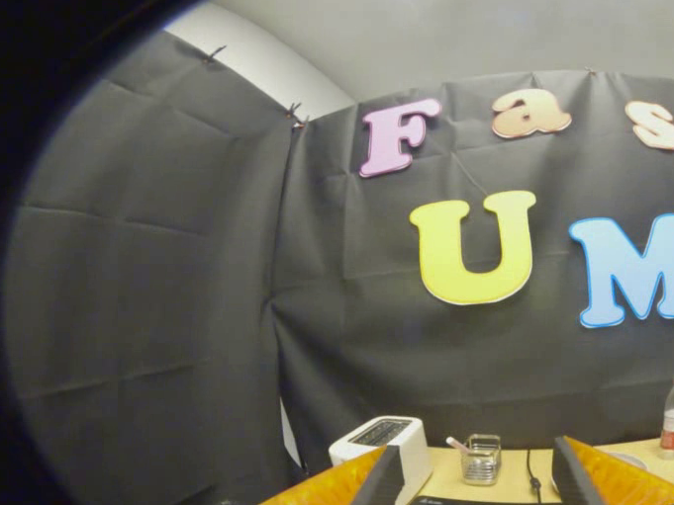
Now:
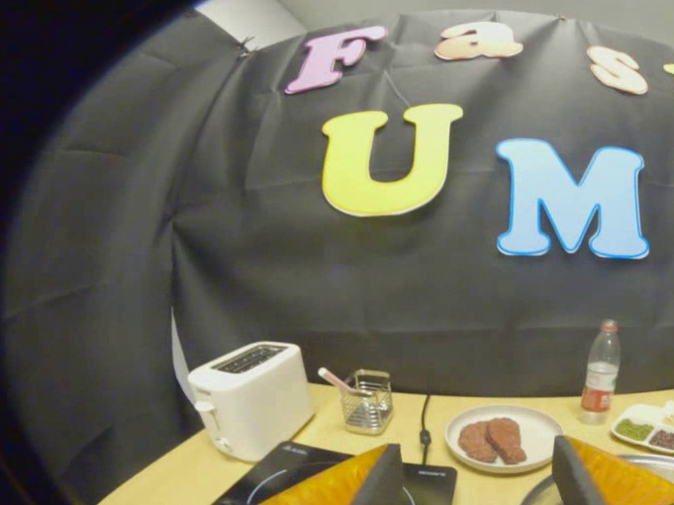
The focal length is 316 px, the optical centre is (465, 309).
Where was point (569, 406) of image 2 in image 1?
[650, 447]
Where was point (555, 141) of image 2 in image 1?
[618, 217]
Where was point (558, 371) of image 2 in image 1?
[640, 419]
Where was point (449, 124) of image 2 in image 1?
[526, 211]
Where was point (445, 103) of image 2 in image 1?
[518, 189]
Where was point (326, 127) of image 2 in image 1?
[413, 218]
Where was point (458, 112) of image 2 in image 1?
[531, 198]
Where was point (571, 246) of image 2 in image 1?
[642, 313]
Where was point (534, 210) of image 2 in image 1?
[609, 285]
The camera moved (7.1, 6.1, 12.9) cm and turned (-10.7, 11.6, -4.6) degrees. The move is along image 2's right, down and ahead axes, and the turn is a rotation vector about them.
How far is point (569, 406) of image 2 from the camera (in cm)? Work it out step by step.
In image 1: (650, 447)
Lens distortion: too large to triangulate
Depth by eye ≈ 67.4 cm
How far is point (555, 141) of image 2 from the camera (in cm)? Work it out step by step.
In image 1: (618, 217)
Lens distortion: too large to triangulate
Depth by eye ≈ 66.7 cm
